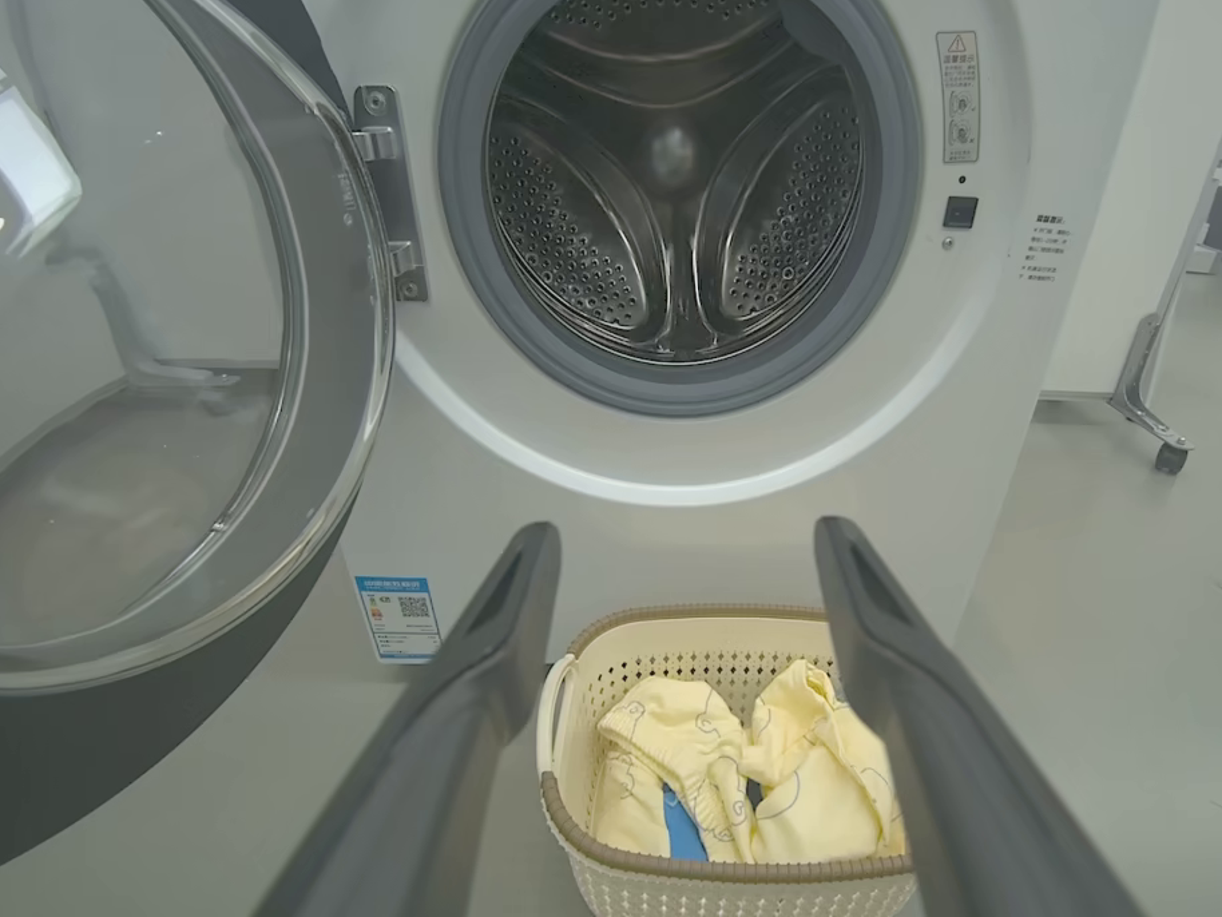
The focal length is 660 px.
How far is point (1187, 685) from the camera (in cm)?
70.4
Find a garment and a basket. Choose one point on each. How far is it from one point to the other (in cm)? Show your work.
Garment: at (670, 727), depth ≈ 52.5 cm
Basket: at (718, 644), depth ≈ 57.2 cm
Offset across the image ≈ 6.8 cm
Depth offset = 57.2 - 52.5 = 4.7 cm
Distance = √(offset across the image² + depth offset²) = √(6.8² + 4.7²) = 8.3 cm
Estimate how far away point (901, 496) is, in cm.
56.5
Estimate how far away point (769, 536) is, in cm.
58.1
